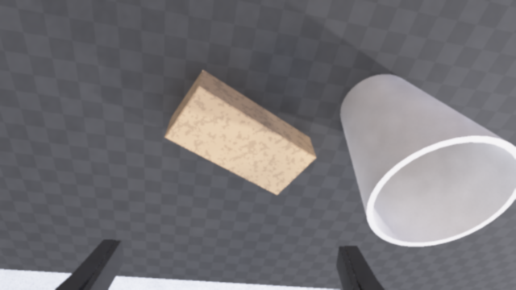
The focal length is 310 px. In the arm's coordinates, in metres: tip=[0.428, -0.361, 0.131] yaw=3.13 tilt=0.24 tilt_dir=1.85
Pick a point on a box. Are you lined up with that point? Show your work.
Box: pixel (239, 134)
Going straight down, the gripper lands at: (234, 110)
Offset right in the image ≈ 0.004 m
Offset up in the image ≈ -0.019 m
Image right, in the arm's axes = (cos(yaw), sin(yaw)) = (cos(3.13), sin(3.13)) = (-1.000, 0.012)
Image up, in the arm's axes = (-sin(yaw), cos(yaw)) = (-0.012, -1.000)
Move = offset right * image right + offset up * image up = 0.004 * (-1.000, 0.012) + (-0.019) * (-0.012, -1.000) = (-0.004, 0.019) m
Goal = tip + move = (0.428, -0.361) + (-0.004, 0.019) = (0.424, -0.342) m
Length of the move = sqrt((-0.004)^2 + 0.019^2) = 0.019 m
Lined up (within 0.02 m)? 0.019 < 0.02, so yes
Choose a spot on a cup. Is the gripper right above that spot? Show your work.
Cup: pixel (433, 180)
Going straight down, the gripper lands at: (234, 110)
Offset right in the image ≈ 0.127 m
Offset up in the image ≈ -0.036 m
Image right, in the arm's axes = (cos(yaw), sin(yaw)) = (cos(3.13), sin(3.13)) = (-1.000, 0.012)
Image up, in the arm's axes = (-sin(yaw), cos(yaw)) = (-0.012, -1.000)
Move = offset right * image right + offset up * image up = 0.127 * (-1.000, 0.012) + (-0.036) * (-0.012, -1.000) = (-0.127, 0.038) m
Goal = tip + move = (0.428, -0.361) + (-0.127, 0.038) = (0.301, -0.323) m
Length of the move = sqrt((-0.127)^2 + 0.038^2) = 0.133 m
Lined up (within 0.02 m)? 0.133 >= 0.02, so no
